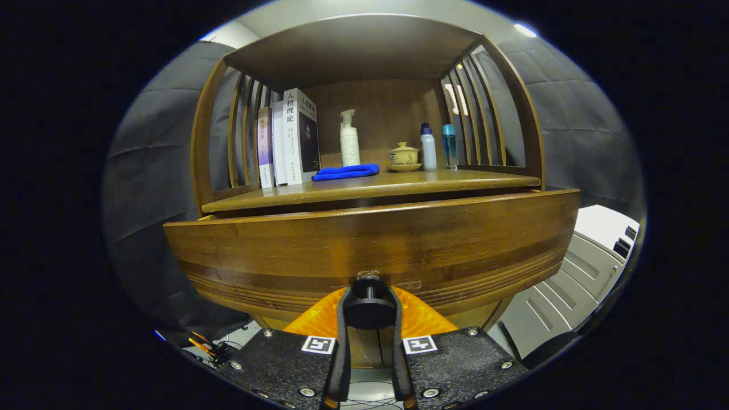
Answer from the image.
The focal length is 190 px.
How far back from the lens is the spot at (382, 192)?
1: 2.1 in
2: 8.2 in
3: 4.1 in

2

2.5 in: is the spot at (502, 229) farther than that from the camera?
1: No
2: Yes

2

Work out how far the spot at (406, 92) is from the camera's viewpoint.
1: 10.7 in
2: 32.8 in
3: 6.1 in
4: 18.7 in

4

does the spot at (297, 326) sit further than 2 in away from the lens
1: No
2: Yes

2

Camera-to-spot at (458, 126) range?
1: 9.5 in
2: 17.9 in

2

What's the z-distance of the spot at (242, 233) from the camera?
1: 2.9 in
2: 5.4 in
3: 10.1 in
4: 1.6 in

2

How much distance separates the camera from the spot at (434, 294)?
1: 33.8 in
2: 18.9 in
3: 10.6 in
4: 5.9 in

4

